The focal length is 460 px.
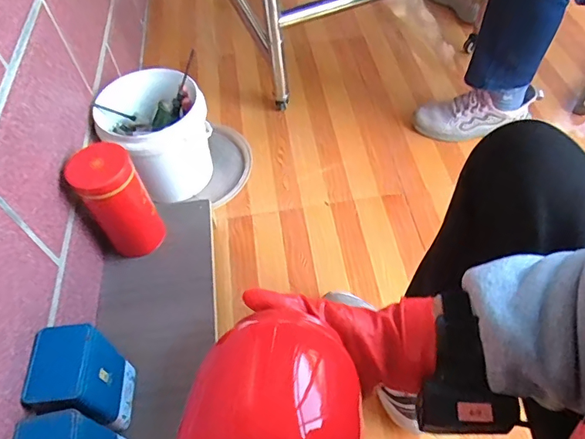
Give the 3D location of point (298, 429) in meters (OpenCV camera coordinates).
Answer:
(0.004, 0.129, 0.283)

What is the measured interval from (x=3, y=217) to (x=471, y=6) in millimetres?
1344

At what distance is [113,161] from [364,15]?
1.072m

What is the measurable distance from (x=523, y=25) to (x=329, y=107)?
49.2 centimetres

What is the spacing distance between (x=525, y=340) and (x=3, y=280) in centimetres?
56.5

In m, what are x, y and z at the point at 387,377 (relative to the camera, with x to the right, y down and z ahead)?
(0.076, 0.125, 0.366)

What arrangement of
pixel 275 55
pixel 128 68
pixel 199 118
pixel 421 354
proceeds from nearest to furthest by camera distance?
1. pixel 421 354
2. pixel 199 118
3. pixel 275 55
4. pixel 128 68

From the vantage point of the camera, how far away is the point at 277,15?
0.984m

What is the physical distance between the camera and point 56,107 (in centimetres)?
77.9

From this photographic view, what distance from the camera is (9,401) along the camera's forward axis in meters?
0.536

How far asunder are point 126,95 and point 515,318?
3.067ft

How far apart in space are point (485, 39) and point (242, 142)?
1.870 feet

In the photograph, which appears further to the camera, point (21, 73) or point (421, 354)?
point (21, 73)

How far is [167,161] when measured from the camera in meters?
0.928

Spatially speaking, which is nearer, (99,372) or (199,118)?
(99,372)

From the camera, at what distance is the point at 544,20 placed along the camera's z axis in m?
0.818

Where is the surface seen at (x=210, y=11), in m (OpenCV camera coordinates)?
(-0.312, -0.789, 1.749)

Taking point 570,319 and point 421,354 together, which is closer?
point 570,319

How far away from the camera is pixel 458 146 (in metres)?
1.102

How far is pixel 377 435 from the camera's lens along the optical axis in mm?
723

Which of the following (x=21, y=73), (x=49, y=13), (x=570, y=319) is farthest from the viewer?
(x=49, y=13)

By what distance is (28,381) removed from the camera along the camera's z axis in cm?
56.5

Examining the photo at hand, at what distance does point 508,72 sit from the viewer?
933 mm
